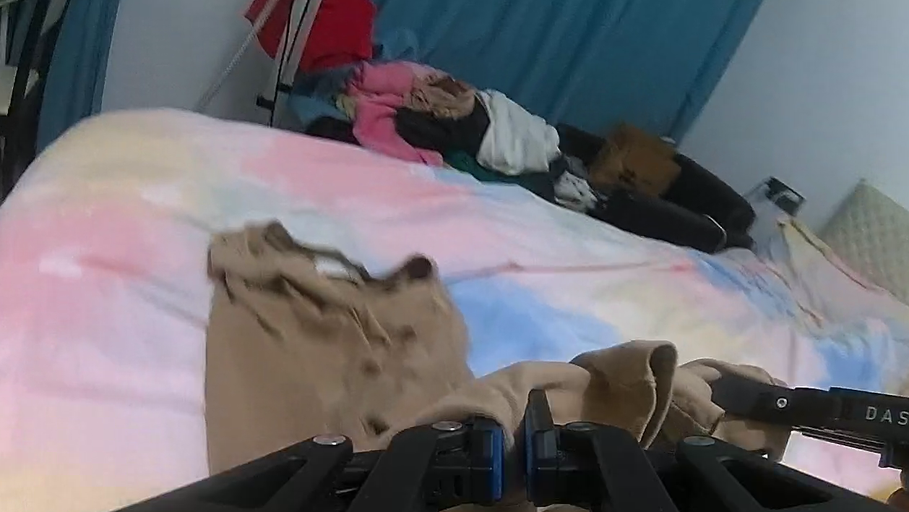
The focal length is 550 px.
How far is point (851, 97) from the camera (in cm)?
175.0
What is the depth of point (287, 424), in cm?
43.3
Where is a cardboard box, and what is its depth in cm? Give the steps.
Pixel: (634, 159)
Opposite edges: (602, 150), (671, 185)
Size in pixels = sqrt((671 - 602)^2 + (185 - 150)^2) = 77 px
Physical size ≈ 32.9 cm
Distance = focal length * physical size / size in pixels = 550 * 32.9 / 77 = 235.0 cm
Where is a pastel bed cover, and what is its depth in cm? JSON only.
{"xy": [68, 332], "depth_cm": 37.6}
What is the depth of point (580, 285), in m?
0.94
